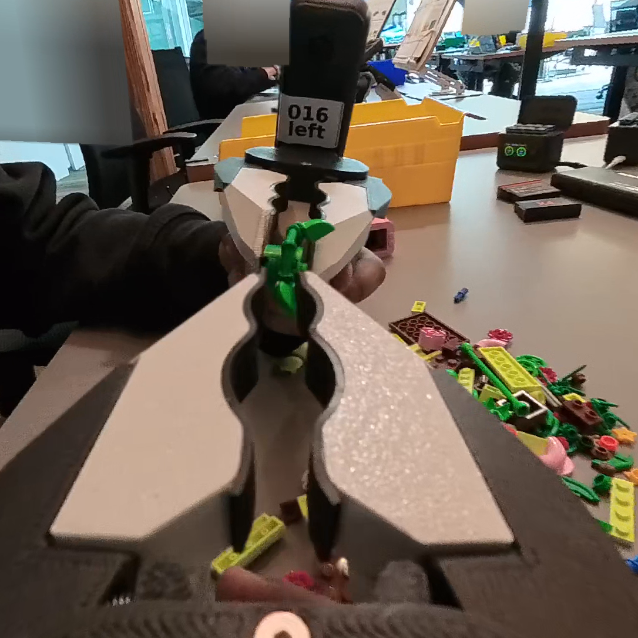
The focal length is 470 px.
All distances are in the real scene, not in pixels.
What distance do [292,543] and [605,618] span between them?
0.534 ft

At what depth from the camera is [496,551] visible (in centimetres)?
6.6

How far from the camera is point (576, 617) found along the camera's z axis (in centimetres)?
5.8

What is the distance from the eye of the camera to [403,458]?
77mm

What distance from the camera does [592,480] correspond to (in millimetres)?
223

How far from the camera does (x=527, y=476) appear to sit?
0.247 feet

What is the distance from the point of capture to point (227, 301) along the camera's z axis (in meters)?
0.114

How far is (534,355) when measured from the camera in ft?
0.989

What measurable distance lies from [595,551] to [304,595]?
0.451 feet

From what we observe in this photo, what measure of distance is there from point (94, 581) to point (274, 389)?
239mm

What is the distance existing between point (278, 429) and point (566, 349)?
189 mm

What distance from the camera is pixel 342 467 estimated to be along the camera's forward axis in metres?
0.075

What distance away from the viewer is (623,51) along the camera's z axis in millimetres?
2609

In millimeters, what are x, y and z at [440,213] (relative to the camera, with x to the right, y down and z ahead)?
(140, -123, 564)

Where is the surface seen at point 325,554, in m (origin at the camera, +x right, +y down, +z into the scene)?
(0.002, 0.090, 0.182)

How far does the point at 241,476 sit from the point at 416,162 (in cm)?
54.5

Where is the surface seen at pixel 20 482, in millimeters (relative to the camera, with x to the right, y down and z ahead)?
(-45, 25, 68)
